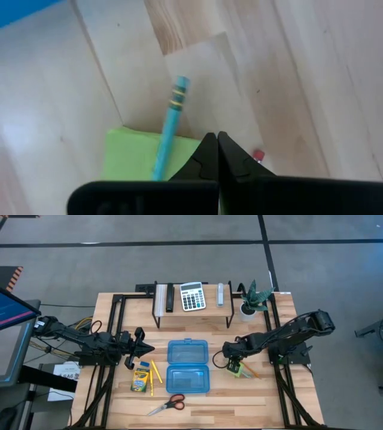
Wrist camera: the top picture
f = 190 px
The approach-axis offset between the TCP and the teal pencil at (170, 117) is 0.022 m.
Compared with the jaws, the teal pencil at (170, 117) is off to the left.
